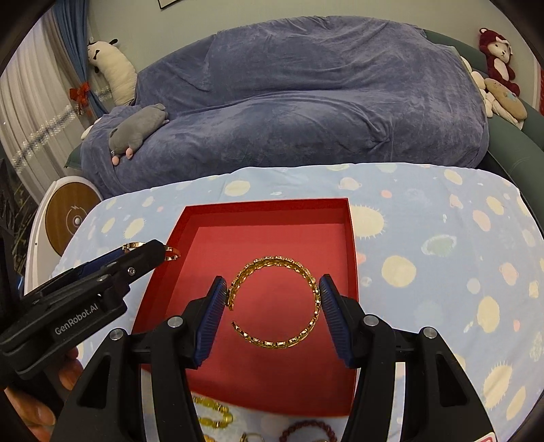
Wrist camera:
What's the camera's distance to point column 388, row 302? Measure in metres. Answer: 0.205 m.
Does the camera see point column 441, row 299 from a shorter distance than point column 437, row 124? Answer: Yes.
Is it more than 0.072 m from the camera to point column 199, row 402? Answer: Yes.
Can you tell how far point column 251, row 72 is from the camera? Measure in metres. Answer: 0.923 m.
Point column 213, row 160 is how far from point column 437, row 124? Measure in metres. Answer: 0.974 m.
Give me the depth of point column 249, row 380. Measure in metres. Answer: 0.179 m.
